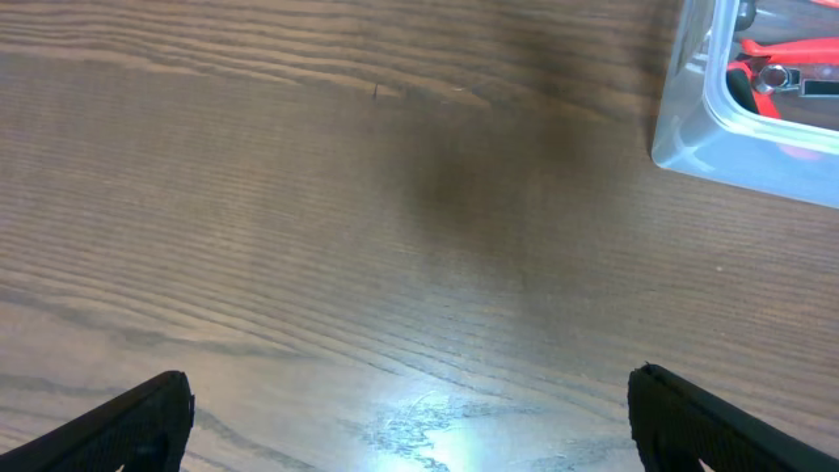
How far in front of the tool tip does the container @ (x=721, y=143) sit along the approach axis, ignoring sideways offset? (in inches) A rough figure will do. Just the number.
4
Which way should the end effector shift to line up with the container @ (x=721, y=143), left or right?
right
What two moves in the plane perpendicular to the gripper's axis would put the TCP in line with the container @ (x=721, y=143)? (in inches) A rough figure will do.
right by 5, then up by 1
